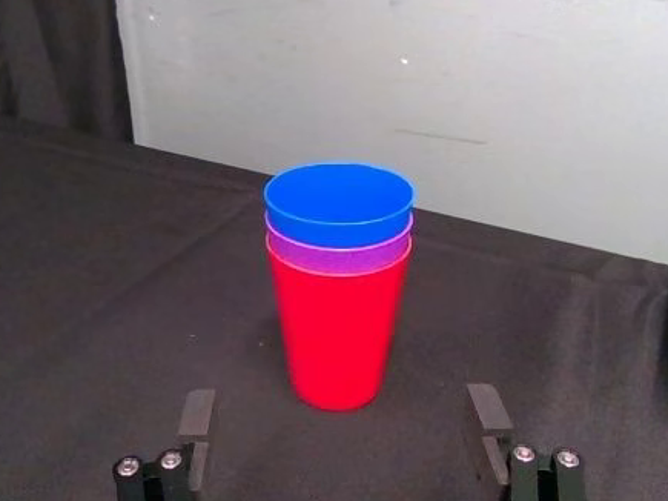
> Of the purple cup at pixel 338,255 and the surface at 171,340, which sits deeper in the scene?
The farther one is the surface at 171,340.
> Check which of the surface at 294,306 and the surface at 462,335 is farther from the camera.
the surface at 462,335
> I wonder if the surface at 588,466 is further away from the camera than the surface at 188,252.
Nope.
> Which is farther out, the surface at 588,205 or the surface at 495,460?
That would be the surface at 588,205.
